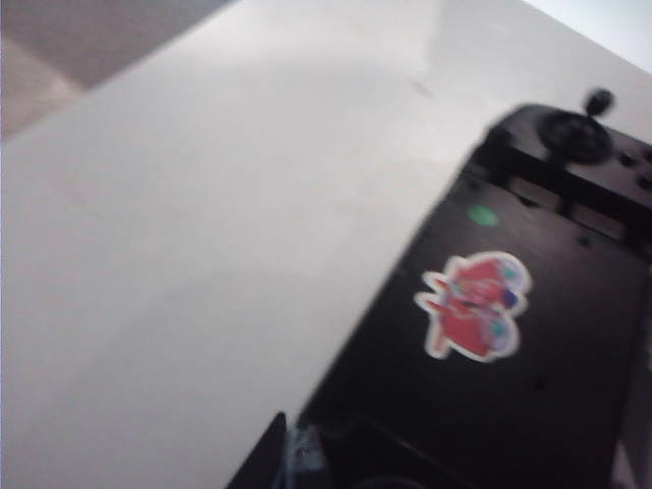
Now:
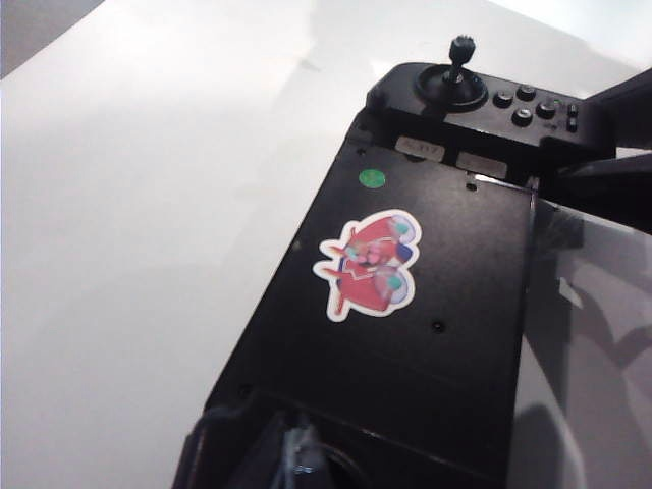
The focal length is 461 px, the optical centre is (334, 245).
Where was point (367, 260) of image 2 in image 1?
[471, 300]
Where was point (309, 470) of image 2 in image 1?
on the gripper
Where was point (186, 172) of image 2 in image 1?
[294, 178]
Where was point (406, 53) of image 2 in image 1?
[521, 91]
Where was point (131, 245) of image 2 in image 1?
[236, 241]
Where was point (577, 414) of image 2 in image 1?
out of view
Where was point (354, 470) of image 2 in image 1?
out of view
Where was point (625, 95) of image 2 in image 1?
moved
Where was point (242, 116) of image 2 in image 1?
[352, 131]
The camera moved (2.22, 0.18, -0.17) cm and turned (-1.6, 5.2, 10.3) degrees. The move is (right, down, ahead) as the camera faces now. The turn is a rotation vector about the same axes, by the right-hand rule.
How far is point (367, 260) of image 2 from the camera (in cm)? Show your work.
Match in image 1: (471, 300)
Lens distortion: small
Without the rotation = (471, 300) rotated by (1.6, -5.2, -10.3) degrees = (433, 265)
Shift in x = 433 - 367 = 66 px
Pixels from centre = 433 - 334 = 99 px
Depth = (focal length * move right - pixels from centre * move ahead) / shift = (461 * 2.22 - 99 * (-0.17)) / 66 = (1023.42 - (-16.83)) / 66 = 1040.25 / 66 = 15.8 cm
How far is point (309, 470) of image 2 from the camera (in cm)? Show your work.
Match in image 1: it moves with the camera, so can't triangulate
Estimated depth: about 7.8 cm
